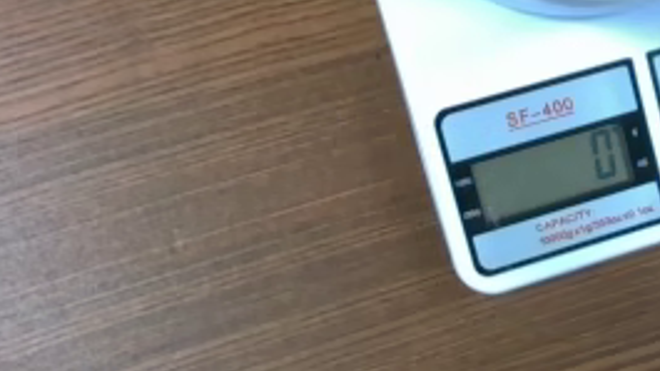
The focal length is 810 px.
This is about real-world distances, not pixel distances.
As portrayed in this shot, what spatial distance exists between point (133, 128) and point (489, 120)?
118 millimetres

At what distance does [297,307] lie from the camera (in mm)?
277

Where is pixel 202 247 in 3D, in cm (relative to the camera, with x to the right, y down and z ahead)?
(-4.0, 2.0, 28.1)

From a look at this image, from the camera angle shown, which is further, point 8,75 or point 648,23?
point 8,75

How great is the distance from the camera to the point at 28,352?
0.930 feet

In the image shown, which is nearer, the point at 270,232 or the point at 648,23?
the point at 648,23

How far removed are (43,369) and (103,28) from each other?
11.2cm

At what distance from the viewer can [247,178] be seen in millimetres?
281

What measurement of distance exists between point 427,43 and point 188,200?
3.73 inches

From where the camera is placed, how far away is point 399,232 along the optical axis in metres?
0.28

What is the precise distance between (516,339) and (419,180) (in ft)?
0.21

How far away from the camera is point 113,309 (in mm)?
282

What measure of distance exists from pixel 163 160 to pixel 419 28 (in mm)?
96

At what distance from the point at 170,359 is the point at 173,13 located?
0.376 ft

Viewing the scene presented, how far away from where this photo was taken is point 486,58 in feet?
0.83

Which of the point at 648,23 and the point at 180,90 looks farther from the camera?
the point at 180,90

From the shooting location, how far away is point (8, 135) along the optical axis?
28.8 centimetres

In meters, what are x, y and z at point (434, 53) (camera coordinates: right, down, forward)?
(0.033, -0.042, 0.254)

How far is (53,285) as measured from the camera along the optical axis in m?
0.28

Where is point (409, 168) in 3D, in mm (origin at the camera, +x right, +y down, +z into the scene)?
(28, -6, 276)

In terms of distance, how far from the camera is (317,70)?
281mm
